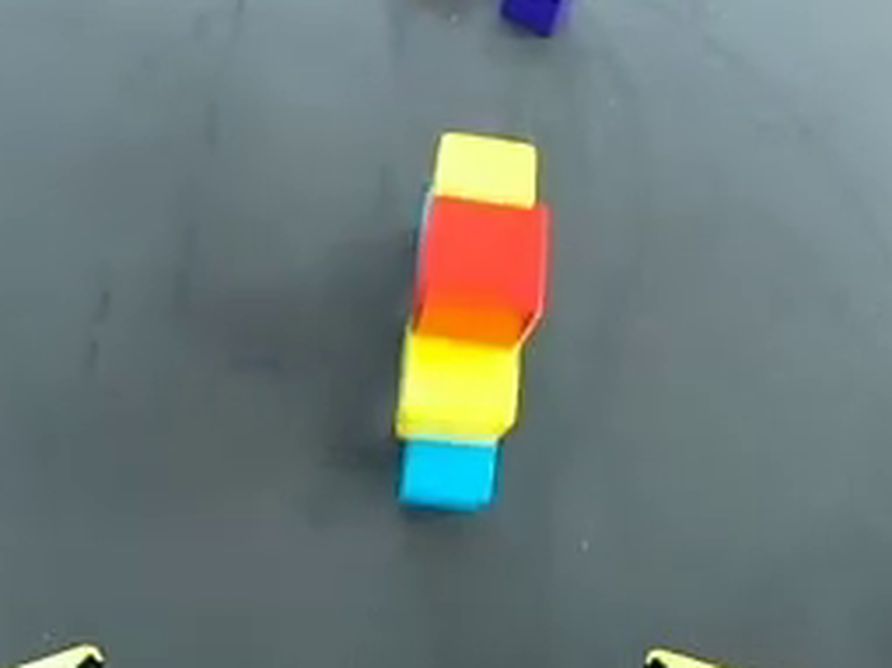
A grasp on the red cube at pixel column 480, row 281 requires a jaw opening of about 3.3 centimetres.
